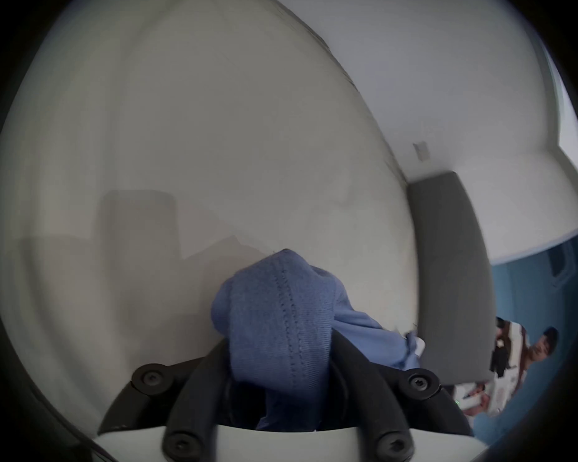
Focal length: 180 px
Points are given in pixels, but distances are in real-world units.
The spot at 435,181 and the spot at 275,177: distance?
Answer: about 1596 millimeters
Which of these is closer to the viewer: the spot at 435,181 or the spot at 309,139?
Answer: the spot at 309,139
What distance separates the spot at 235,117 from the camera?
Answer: about 140 millimeters
